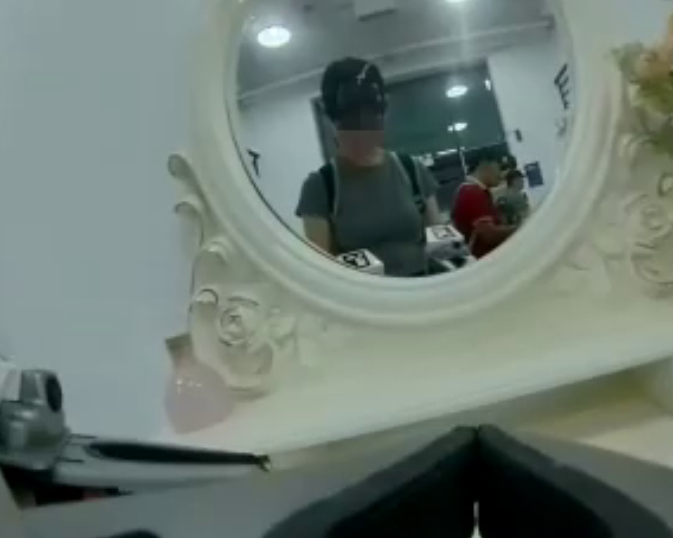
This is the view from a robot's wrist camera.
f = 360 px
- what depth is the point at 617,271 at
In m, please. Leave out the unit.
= 0.310
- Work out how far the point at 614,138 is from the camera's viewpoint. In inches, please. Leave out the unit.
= 11.6
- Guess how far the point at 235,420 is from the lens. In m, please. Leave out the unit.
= 0.402
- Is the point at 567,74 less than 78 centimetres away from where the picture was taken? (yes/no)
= yes
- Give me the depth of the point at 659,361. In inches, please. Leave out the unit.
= 9.1
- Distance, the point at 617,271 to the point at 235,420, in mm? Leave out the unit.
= 459
